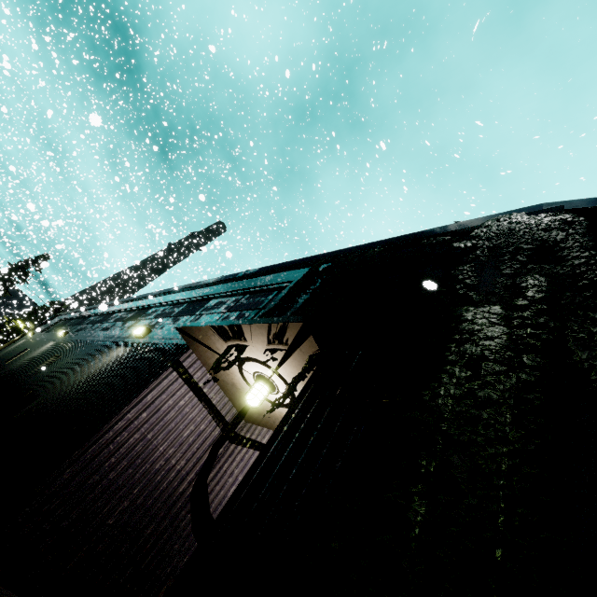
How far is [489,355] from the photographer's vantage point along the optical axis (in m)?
2.01

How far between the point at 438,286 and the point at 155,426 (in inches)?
187

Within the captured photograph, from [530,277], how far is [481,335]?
2.79 feet

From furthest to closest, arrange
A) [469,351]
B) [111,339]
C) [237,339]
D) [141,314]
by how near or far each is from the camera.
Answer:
[141,314] → [111,339] → [237,339] → [469,351]

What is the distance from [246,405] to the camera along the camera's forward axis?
5578mm

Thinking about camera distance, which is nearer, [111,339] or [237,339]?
[237,339]

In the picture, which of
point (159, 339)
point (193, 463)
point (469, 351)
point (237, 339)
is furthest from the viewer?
point (159, 339)

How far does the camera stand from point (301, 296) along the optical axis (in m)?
5.07

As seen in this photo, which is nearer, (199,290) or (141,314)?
(199,290)

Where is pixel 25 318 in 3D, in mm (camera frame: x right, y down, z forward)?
(-42932, 3156, 46969)

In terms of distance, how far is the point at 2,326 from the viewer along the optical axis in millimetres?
47344

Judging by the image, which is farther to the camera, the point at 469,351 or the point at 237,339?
the point at 237,339

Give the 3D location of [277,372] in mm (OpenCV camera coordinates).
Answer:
(-296, 1046, 4211)

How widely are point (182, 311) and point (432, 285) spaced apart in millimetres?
7436

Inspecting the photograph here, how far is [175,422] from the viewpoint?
5.10m

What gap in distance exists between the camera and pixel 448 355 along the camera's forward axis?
218cm

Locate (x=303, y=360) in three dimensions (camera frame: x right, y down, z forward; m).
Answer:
(0.06, 0.77, 3.68)

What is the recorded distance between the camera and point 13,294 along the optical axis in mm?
54625

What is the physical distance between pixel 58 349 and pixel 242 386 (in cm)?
1010

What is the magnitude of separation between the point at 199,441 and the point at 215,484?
763 mm

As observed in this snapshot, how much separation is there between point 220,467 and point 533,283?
18.0ft

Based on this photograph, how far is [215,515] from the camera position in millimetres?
4637

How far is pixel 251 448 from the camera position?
5.49 metres
